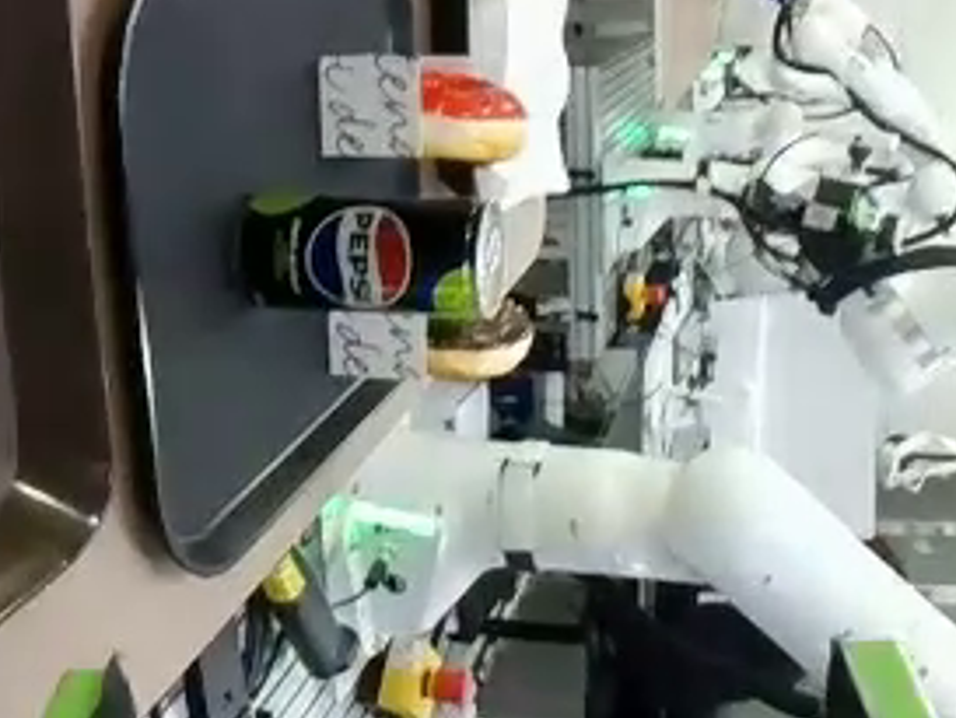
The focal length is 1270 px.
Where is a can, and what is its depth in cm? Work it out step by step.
Pixel: (313, 250)
Edges: (238, 252), (497, 260)
Span in the image = sqrt((497 - 238)^2 + (260 - 252)^2) = 259 px
True span: about 11.6 cm
Depth = focal length * true span / span in the image = 1270 * 11.6 / 259 = 56.9 cm
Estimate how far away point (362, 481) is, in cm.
111.4
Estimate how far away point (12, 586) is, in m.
0.376
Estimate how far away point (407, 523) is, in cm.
109.2
